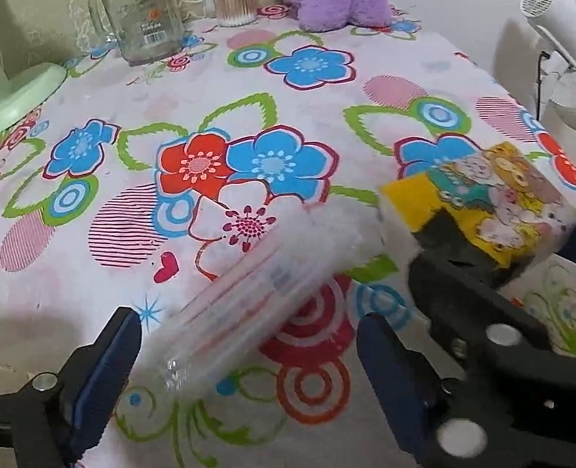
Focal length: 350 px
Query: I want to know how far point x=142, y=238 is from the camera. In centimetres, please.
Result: 18.6 cm
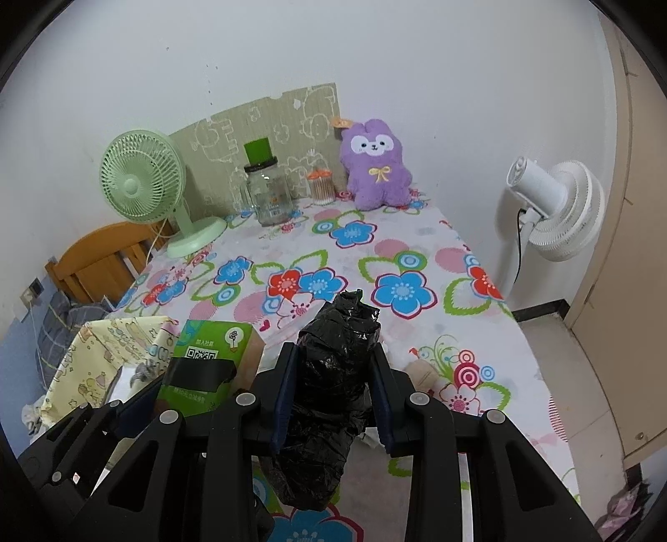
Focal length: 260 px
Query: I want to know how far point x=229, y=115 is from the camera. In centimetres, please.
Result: 49.6 cm
